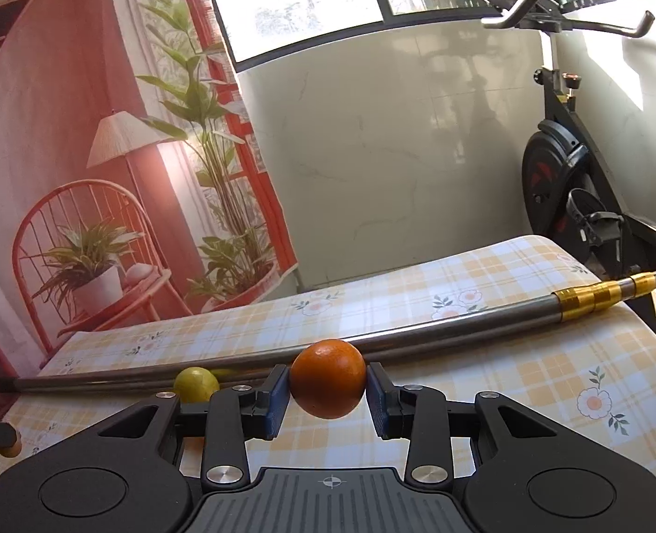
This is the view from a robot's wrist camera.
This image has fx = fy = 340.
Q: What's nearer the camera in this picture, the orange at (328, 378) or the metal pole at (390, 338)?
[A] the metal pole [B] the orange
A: B
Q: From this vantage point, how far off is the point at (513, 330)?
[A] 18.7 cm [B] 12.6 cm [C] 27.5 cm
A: C
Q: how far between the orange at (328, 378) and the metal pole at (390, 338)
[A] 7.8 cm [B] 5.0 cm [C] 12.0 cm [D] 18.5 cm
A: D
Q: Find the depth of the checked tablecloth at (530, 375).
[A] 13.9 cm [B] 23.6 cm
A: B
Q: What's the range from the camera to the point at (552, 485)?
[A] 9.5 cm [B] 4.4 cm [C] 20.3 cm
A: B
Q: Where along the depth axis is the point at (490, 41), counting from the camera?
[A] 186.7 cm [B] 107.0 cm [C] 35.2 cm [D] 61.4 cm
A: B
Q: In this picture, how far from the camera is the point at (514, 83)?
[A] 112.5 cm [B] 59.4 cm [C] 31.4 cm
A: A
